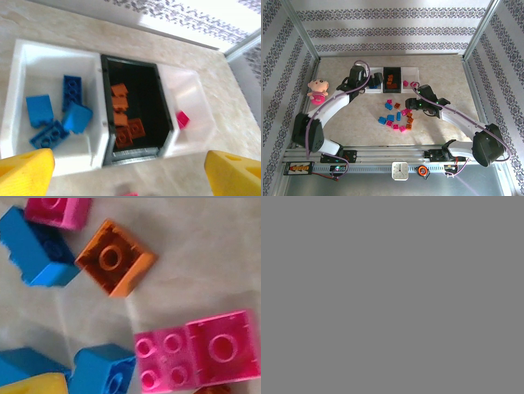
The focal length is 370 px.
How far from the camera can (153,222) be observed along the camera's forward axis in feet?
0.713

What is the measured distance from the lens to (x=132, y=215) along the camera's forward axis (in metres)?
0.224

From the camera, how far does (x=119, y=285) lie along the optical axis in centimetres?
20.1

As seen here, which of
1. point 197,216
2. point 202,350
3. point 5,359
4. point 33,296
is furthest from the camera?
point 33,296

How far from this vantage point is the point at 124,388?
0.723ft

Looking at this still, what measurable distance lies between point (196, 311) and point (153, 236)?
0.169 feet

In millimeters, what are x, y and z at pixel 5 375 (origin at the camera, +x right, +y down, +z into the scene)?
(-69, 44, 222)

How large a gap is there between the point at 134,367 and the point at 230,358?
0.214ft

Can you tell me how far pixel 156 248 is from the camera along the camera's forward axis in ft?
0.709

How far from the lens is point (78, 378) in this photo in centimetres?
20.0

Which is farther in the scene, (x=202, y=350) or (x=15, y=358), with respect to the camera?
(x=15, y=358)

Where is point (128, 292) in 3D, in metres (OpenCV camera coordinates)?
(-0.001, -0.002, 0.214)

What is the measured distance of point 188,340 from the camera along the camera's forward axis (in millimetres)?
181

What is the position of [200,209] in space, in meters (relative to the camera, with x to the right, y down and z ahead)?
(0.040, -0.050, 0.204)

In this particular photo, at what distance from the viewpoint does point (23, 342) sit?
0.849 ft

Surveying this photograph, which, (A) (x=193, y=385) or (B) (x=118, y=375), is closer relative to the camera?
(A) (x=193, y=385)

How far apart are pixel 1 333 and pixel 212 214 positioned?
0.544 feet

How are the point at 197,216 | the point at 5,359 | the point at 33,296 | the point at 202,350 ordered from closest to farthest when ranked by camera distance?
the point at 202,350, the point at 197,216, the point at 5,359, the point at 33,296

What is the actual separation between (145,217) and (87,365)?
0.091 metres

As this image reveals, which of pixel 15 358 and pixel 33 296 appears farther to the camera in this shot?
pixel 33 296

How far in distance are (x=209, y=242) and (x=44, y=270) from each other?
95mm

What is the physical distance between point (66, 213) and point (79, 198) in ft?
0.046

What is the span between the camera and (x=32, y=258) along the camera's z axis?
0.218 meters
